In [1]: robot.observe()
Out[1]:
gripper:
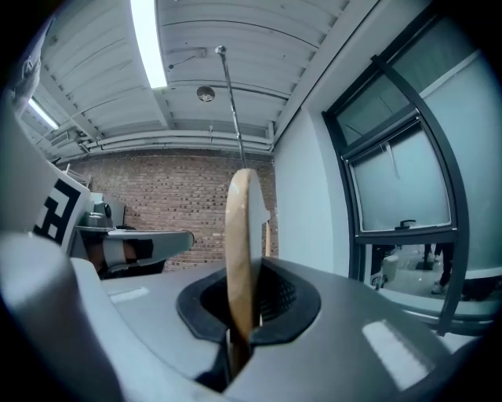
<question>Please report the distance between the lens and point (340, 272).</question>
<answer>It's about 0.78 m away.</answer>
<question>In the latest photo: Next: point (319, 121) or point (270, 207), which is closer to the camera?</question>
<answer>Point (319, 121) sits closer.</answer>
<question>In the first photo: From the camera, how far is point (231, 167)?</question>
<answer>1.94 m from the camera.</answer>
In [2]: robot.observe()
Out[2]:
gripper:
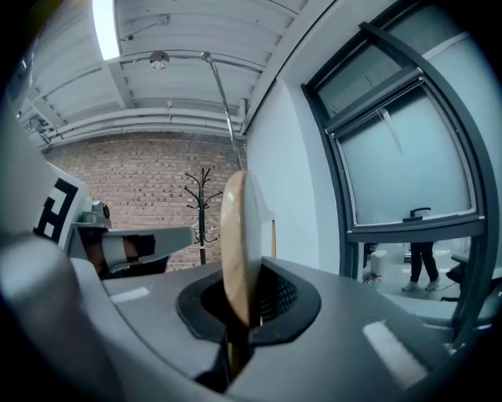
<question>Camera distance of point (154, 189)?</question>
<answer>Roughly 1.23 m.</answer>
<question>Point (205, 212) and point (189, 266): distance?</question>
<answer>That's roughly 0.70 m.</answer>
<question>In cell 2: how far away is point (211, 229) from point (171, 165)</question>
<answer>About 1.00 m apart.</answer>
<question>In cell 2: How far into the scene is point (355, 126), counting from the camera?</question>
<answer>I'd estimate 0.60 m.</answer>
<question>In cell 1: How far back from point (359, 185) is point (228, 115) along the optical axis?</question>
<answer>Point (228, 115) is 0.74 m farther back.</answer>
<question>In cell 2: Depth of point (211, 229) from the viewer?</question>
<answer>Point (211, 229) sits about 1.41 m away.</answer>
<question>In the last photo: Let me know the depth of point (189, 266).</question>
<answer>1.22 m, roughly.</answer>
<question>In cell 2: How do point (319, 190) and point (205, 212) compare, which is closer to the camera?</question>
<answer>Should be point (319, 190).</answer>
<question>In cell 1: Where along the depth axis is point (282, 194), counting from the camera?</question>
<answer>It's roughly 1.81 m from the lens.</answer>
